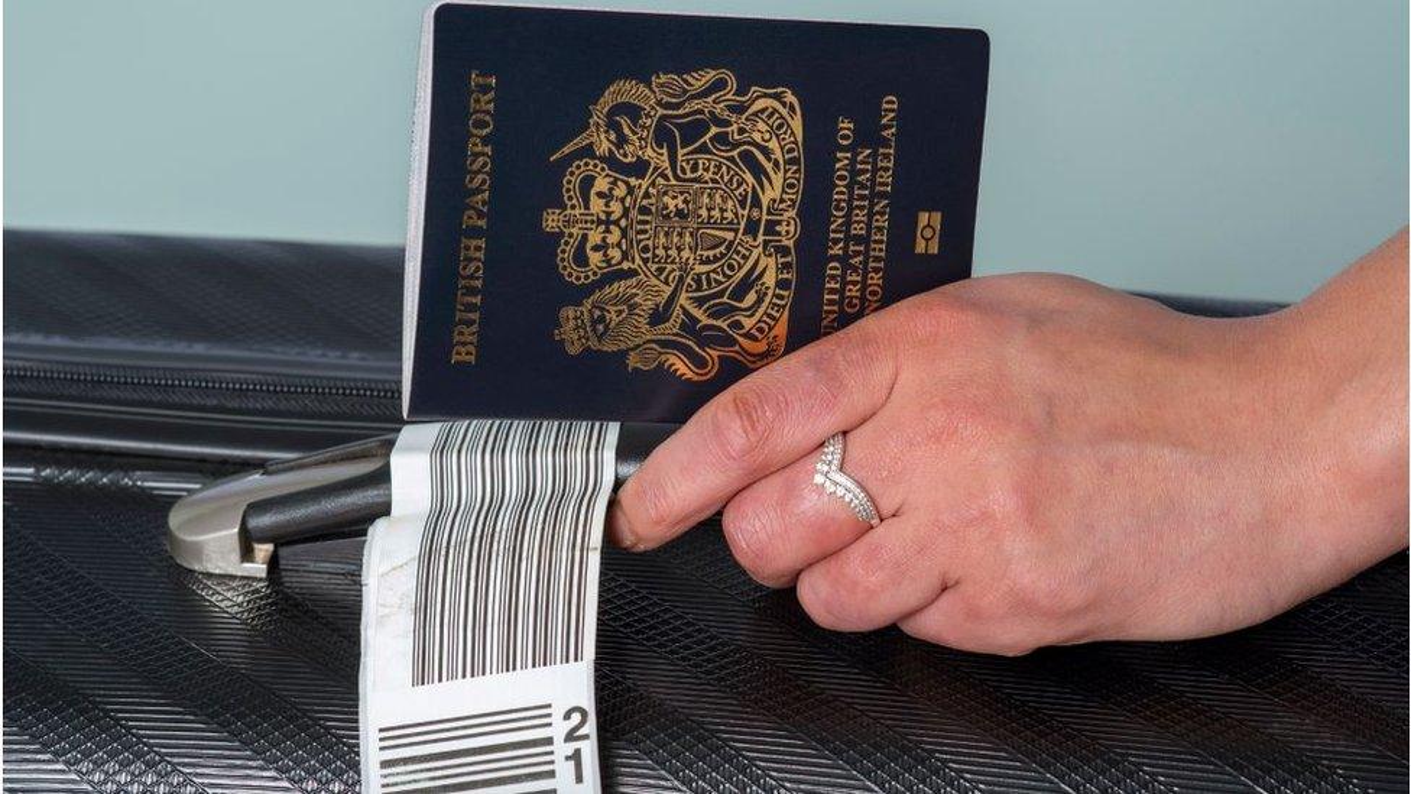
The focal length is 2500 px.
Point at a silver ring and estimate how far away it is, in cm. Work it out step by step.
Location: (843, 482)
Edges: (823, 443), (873, 527)
Size in the image = √((873 − 823)² + (527 − 443)²) = 98 px
Real size ≈ 2.1 cm
Depth = focal length × real size ÷ size in the image = 2500 × 2.1 ÷ 98 = 53.6 cm
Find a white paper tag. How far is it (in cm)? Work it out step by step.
Location: (485, 609)
Edges: (459, 788), (511, 424)
Size in the image = √((511 − 459)² + (788 − 424)²) = 368 px
Real size ≈ 7.5 cm
Depth = focal length × real size ÷ size in the image = 2500 × 7.5 ÷ 368 = 51.0 cm
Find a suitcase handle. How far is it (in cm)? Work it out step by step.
Location: (315, 501)
Edges: (168, 531), (675, 427)
Size in the image = √((675 − 168)² + (531 − 427)²) = 518 px
Real size ≈ 11.3 cm
Depth = focal length × real size ÷ size in the image = 2500 × 11.3 ÷ 518 = 54.5 cm
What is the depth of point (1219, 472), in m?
0.529
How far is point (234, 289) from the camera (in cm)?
67.1
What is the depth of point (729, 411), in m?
0.534
